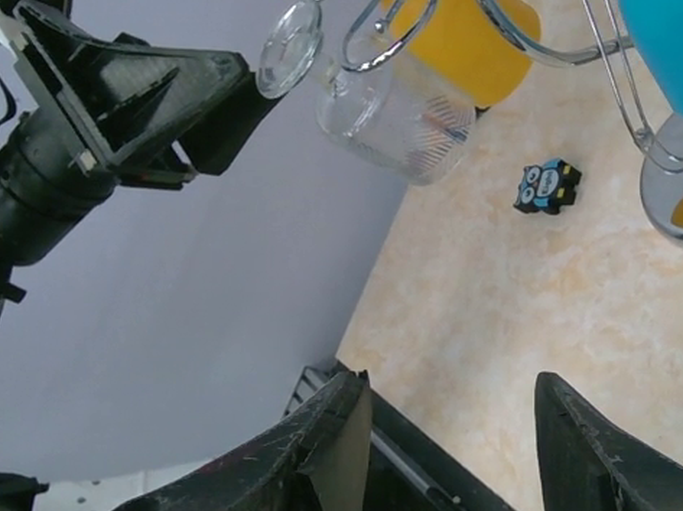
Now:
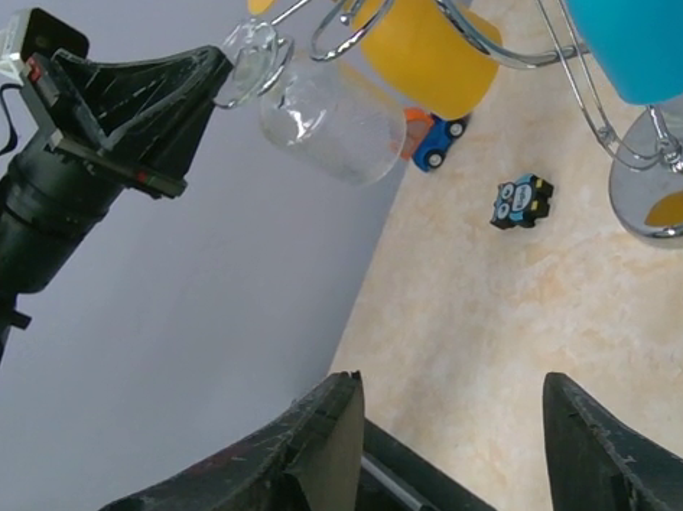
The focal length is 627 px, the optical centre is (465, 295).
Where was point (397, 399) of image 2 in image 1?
[409, 377]
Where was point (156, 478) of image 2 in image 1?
[168, 438]
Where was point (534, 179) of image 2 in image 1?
[562, 165]
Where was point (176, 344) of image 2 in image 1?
[191, 307]
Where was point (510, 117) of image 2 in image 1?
[540, 95]
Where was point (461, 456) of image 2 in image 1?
[471, 442]
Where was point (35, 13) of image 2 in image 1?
moved
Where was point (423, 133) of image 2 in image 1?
hidden
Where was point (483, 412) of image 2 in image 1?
[495, 400]
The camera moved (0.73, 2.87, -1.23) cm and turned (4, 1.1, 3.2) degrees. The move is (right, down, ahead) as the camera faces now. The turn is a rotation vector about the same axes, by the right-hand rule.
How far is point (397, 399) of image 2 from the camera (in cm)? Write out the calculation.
In image 1: (409, 377)
Lens distortion: small
Corrected for the turn = (409, 377) rotated by (-4, -1.1, -3.2) degrees = (402, 426)
Parallax in y = 426 - 399 = 27 px
Pixels from centre = 426 - 295 = 131 px
Depth = (focal length * move down - pixels from centre * move ahead) / parallax = (627 * 2.87 - 131 * (-1.23)) / 27 = (1799.49 - (-161.13)) / 27 = 1960.62 / 27 = 72.6 cm
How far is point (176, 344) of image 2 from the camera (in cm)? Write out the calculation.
In image 1: (191, 307)
Lens distortion: small
Corrected for the turn = (191, 307) rotated by (-4, -1.1, -3.2) degrees = (178, 367)
Parallax in y = 367 - 344 = 23 px
Pixels from centre = 367 - 295 = 72 px
Depth = (focal length * move down - pixels from centre * move ahead) / parallax = (627 * 2.87 - 72 * (-1.23)) / 23 = (1799.49 - (-88.56)) / 23 = 1888.05 / 23 = 82.1 cm
